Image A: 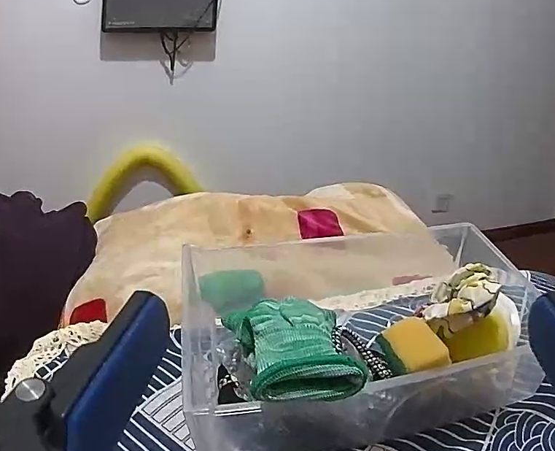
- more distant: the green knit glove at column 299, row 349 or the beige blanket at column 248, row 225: the beige blanket
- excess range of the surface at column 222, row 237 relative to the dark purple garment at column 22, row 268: 131 mm
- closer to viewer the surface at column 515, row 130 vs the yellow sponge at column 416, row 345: the yellow sponge at column 416, row 345
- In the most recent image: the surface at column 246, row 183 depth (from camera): 1722 mm
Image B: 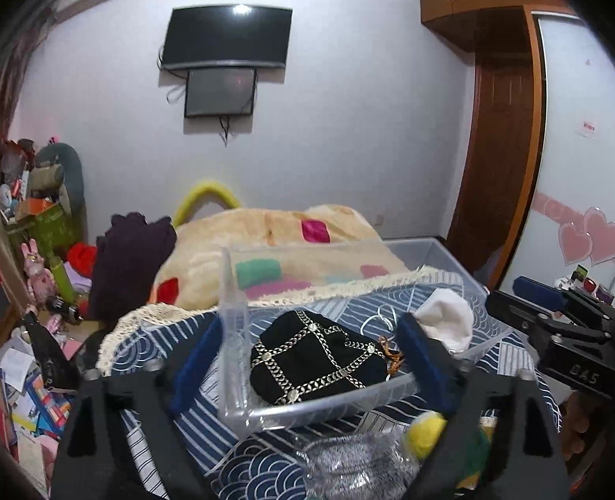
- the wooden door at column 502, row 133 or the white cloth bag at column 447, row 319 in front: the white cloth bag
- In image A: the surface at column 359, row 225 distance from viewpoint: 906 mm
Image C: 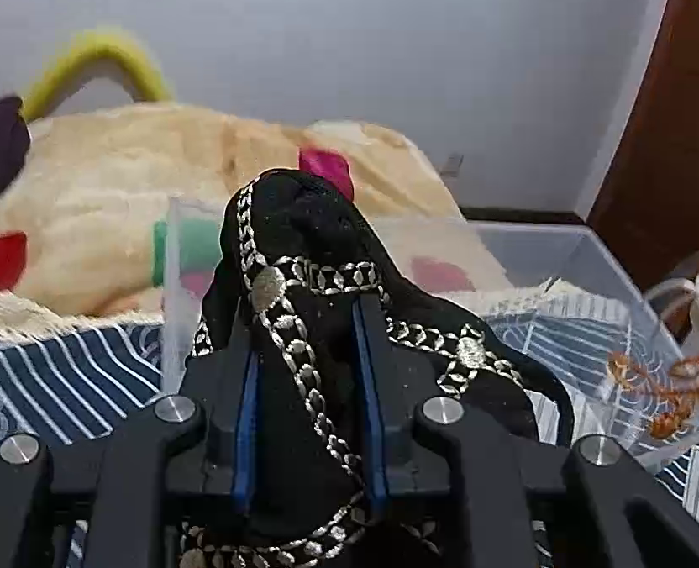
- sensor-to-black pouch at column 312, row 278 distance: 119 mm
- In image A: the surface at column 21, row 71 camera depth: 1345 mm
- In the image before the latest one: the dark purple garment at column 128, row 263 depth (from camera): 523 mm
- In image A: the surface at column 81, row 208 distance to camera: 916 mm
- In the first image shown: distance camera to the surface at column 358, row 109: 1717 mm
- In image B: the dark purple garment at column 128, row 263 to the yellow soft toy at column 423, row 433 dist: 701 mm
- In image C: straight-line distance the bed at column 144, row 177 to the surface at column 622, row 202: 2178 mm
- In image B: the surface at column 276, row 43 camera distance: 1016 mm
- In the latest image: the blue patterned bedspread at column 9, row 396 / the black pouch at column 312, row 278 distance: 180 mm
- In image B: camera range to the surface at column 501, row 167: 1460 mm
